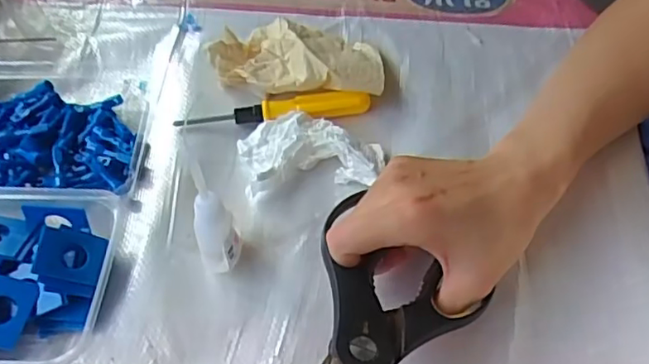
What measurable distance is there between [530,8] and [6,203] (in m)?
0.45

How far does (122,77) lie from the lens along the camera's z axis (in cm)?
48.0

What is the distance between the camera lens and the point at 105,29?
527 mm

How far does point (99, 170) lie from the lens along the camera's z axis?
0.41 m

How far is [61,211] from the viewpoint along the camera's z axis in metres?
0.38

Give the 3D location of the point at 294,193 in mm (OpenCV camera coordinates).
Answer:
(-21, 8, 418)

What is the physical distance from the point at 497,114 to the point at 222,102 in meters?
0.21

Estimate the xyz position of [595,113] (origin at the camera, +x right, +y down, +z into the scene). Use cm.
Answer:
(17.7, -4.5, 38.9)

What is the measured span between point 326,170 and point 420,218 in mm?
120

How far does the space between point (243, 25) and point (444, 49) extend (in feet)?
0.57

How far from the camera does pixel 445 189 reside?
0.34 metres

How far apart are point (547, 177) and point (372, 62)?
0.17m

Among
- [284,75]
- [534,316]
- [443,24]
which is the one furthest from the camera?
[443,24]

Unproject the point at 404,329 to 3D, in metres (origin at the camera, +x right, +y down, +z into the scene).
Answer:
(0.043, 0.079, 0.317)

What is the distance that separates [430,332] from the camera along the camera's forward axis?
0.32m

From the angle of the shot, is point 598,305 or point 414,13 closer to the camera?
point 598,305

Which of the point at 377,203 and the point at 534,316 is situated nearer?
the point at 377,203

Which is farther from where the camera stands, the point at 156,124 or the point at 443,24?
the point at 443,24

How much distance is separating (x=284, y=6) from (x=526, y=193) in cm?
29.3

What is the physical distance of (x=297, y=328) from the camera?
360 mm

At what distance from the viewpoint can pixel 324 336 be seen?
35.9 centimetres

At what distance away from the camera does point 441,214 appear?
32.3 cm

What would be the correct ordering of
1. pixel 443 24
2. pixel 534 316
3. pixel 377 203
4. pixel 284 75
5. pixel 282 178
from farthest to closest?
1. pixel 443 24
2. pixel 284 75
3. pixel 282 178
4. pixel 534 316
5. pixel 377 203
